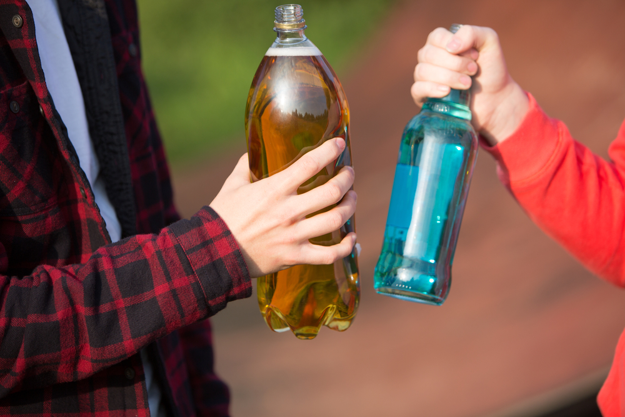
the plastic bottle near [280, 142] length (mm): 318
width (the plastic bottle near [280, 142]) (mm): 94
object width the orange sleeve cuff near [526, 147] (mm): 83
